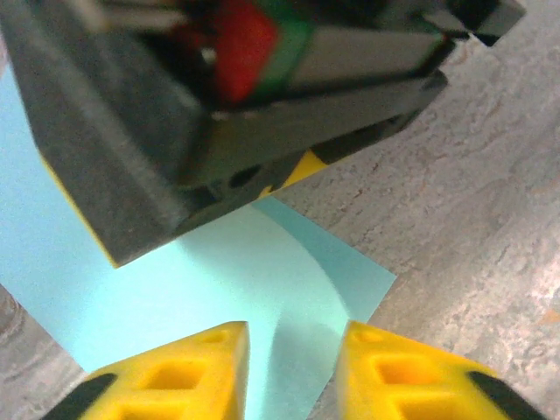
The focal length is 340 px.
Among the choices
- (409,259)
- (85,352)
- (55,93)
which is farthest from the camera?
(85,352)

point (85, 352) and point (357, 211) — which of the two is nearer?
point (357, 211)

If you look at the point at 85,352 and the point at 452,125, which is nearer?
the point at 452,125

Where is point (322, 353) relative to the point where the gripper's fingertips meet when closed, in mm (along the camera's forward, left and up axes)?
(26, -12, -15)

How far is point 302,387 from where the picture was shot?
12.0cm

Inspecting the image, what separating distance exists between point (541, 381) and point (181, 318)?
0.400ft

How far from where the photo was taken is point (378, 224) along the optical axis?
11.9cm

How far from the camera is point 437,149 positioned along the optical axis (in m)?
0.12

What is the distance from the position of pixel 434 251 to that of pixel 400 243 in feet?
0.04

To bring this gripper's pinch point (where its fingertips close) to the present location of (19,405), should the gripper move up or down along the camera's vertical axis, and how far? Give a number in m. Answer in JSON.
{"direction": "down", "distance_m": 0.050}

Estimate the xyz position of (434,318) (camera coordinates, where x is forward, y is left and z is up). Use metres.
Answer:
(0.112, -0.049, -0.035)

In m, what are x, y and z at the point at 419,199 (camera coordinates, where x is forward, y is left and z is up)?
(0.116, -0.046, 0.004)

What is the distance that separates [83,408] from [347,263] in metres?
0.09

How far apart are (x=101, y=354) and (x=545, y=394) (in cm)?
15.9

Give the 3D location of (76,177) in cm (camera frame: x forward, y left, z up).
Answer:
(6.9, 4.2, 0.7)

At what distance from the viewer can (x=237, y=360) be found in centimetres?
7.7

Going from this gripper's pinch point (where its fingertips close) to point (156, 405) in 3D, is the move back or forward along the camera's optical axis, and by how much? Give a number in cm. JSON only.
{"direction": "back", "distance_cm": 3.4}

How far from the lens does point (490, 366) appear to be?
106 millimetres

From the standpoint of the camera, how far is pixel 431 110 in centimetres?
11.8

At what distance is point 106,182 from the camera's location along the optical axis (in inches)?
2.34

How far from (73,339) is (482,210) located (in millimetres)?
167

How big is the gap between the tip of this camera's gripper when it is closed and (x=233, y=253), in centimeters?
4.7

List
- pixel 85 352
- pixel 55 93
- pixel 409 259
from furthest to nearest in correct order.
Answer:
pixel 85 352, pixel 409 259, pixel 55 93

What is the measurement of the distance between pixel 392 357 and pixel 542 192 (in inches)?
3.12

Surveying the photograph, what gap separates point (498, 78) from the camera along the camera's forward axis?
11.4cm

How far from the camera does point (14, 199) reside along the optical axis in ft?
0.52

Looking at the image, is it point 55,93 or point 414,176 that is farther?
point 414,176
